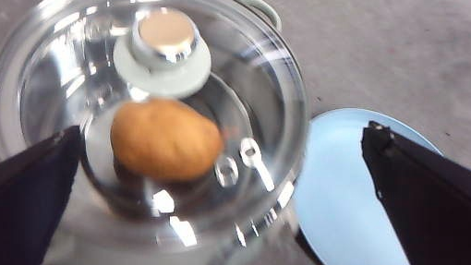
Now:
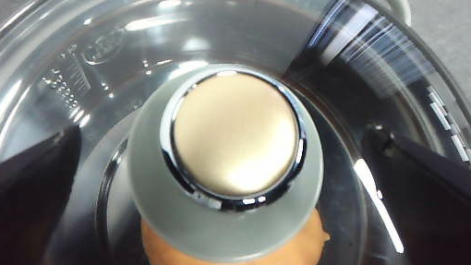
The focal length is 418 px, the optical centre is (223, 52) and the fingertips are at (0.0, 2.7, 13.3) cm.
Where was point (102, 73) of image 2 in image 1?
[91, 53]
